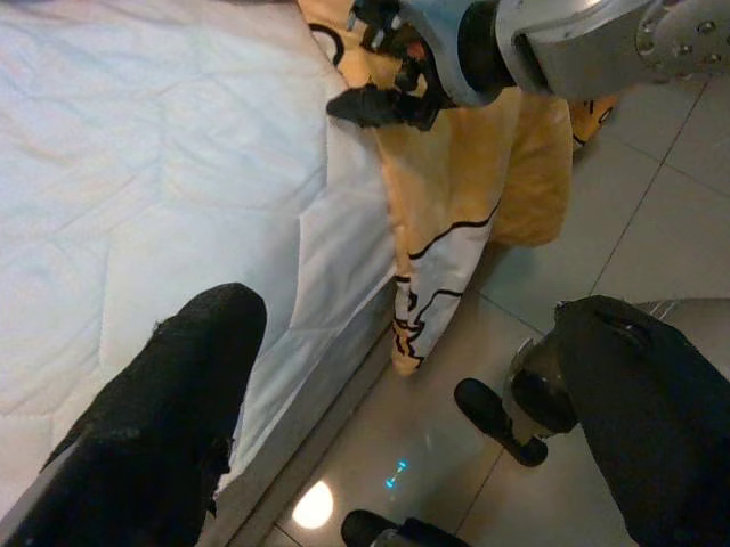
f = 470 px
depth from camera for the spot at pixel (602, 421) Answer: Estimated at 3.1 inches.
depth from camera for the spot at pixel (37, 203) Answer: Estimated at 11.8 inches.
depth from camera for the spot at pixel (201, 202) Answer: Estimated at 12.1 inches.
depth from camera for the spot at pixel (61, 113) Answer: Estimated at 12.8 inches.
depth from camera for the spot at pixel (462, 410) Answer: Estimated at 31.8 inches.
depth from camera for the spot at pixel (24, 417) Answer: Estimated at 10.1 inches.
